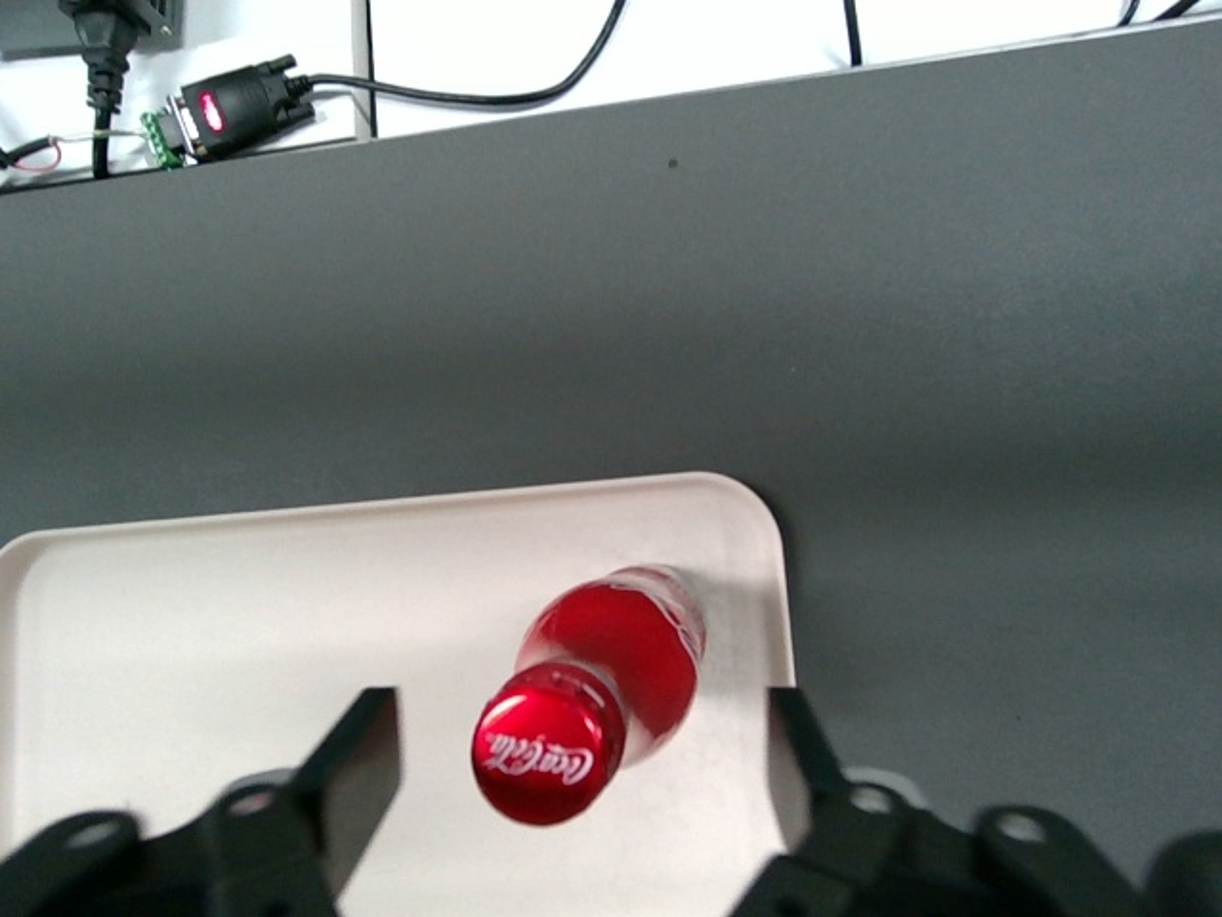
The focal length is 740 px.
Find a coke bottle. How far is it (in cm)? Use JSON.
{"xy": [600, 688], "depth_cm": 16.8}
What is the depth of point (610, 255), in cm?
34.0
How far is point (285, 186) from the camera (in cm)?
36.4
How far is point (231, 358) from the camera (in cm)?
35.6
